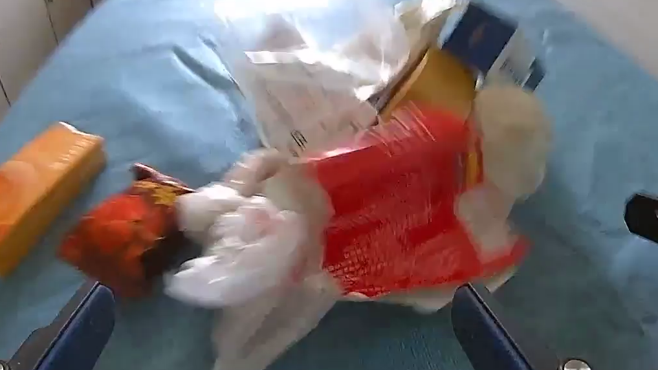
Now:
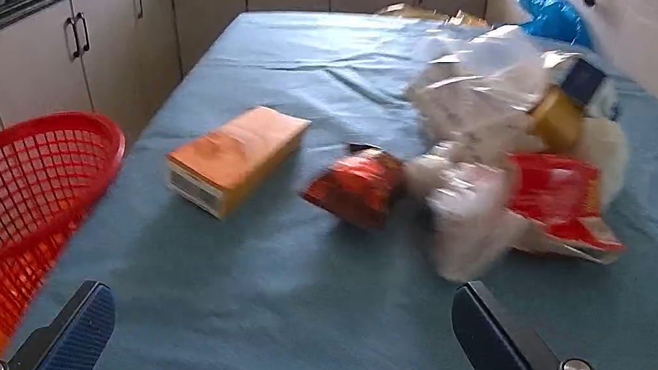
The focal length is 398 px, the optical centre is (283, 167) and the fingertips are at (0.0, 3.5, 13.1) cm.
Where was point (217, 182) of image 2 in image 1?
out of view
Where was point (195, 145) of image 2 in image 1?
out of view
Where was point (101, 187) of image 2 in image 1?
out of view
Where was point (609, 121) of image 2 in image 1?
[520, 90]
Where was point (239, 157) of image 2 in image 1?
[9, 204]
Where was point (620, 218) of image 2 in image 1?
[538, 226]
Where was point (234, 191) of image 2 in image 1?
out of view
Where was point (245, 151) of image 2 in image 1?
[18, 194]
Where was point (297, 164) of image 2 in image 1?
[92, 193]
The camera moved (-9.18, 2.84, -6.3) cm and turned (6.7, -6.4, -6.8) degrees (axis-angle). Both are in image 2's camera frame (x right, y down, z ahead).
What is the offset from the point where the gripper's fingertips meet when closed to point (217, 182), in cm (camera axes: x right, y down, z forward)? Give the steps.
Match in image 1: out of view, so can't triangulate
Depth ≈ 22.0 cm
Right of the camera = (x - centre x) * depth / focal length = (217 - 283) * 22.0 / 398 = -3.6 cm
Down from the camera = (y - centre y) * depth / focal length = (182 - 167) * 22.0 / 398 = 0.8 cm
Offset = (right, down, depth) - fingertips = (-3.6, 0.8, 22.0) - (0.0, 3.5, 13.1) = (-3.6, -2.7, 8.9) cm
Is that point where the fingertips would close? no
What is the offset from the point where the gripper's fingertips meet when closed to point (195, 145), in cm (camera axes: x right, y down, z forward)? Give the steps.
Match in image 1: out of view, so can't triangulate
Depth ≈ 24.5 cm
Right of the camera = (x - centre x) * depth / focal length = (195 - 283) * 24.5 / 398 = -5.4 cm
Down from the camera = (y - centre y) * depth / focal length = (145 - 167) * 24.5 / 398 = -1.4 cm
Offset = (right, down, depth) - fingertips = (-5.4, -1.4, 24.5) - (0.0, 3.5, 13.1) = (-5.4, -4.9, 11.4) cm
Is that point where the fingertips would close? no
